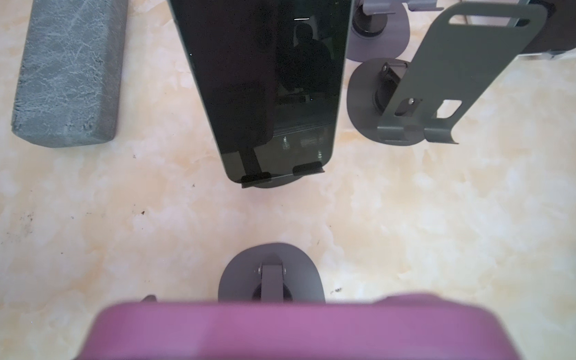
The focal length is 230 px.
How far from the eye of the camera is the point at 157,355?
1.24 inches

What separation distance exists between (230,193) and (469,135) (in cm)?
21.8

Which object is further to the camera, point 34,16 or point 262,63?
point 34,16

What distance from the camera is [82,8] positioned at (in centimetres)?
18.6

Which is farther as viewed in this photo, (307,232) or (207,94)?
(307,232)

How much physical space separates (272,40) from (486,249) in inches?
8.81

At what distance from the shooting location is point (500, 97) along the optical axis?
230mm

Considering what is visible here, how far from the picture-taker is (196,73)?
0.098 m

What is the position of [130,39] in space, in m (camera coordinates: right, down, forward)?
(-0.160, -0.133, 0.219)

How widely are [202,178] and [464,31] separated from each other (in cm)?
19.6

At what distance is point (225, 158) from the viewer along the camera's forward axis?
0.136 metres

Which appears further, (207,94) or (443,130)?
(443,130)

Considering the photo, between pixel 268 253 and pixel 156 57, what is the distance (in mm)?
206

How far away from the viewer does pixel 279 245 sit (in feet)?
0.621

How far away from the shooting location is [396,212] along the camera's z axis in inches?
7.93

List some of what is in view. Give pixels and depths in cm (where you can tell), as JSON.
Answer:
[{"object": "purple case", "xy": [288, 332]}, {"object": "grey round-based phone stand", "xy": [271, 275], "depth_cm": 16.9}]

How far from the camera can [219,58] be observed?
0.313ft

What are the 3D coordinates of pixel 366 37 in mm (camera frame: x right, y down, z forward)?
(77, -133, 235)
